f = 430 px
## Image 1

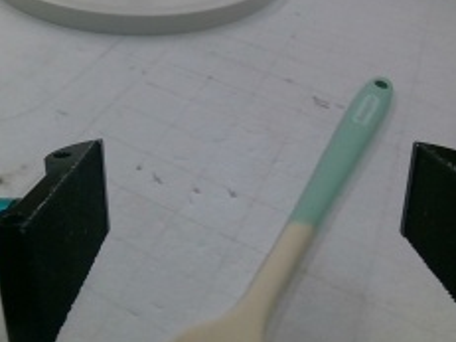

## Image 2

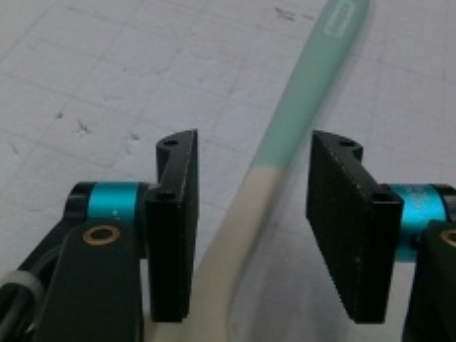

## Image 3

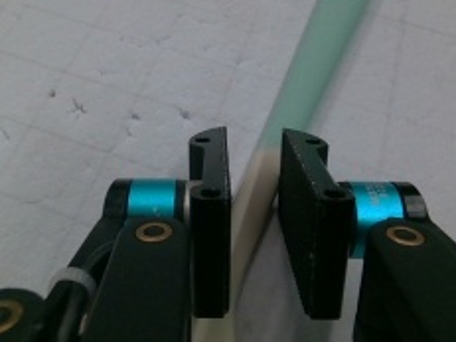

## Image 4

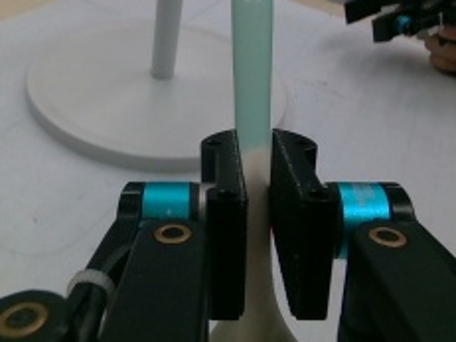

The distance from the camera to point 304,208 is 8 centimetres.
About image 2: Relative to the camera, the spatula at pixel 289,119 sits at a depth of 14 centimetres.
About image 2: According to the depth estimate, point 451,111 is 15 centimetres from the camera.
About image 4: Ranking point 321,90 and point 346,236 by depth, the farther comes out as point 321,90.
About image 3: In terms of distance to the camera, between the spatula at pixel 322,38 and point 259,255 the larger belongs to the spatula at pixel 322,38.
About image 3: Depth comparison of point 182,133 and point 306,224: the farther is point 182,133.
